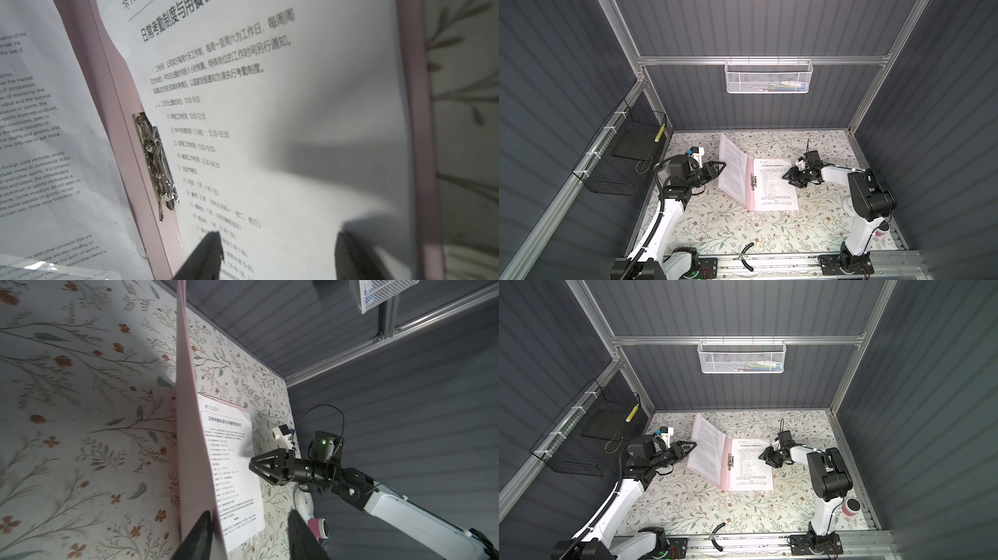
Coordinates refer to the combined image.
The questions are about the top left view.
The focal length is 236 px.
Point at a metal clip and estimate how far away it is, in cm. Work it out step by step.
Pixel: (155, 161)
Edges: (145, 115), (168, 208)
Size in the image = sqrt((168 - 145)^2 + (208 - 115)^2) = 96 px
Real size: about 8.9 cm
Distance from the camera = focal length * real size / size in the image = 236 * 8.9 / 96 = 21.9 cm
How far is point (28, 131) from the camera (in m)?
0.198
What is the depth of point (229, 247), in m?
0.162
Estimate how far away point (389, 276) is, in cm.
8.4
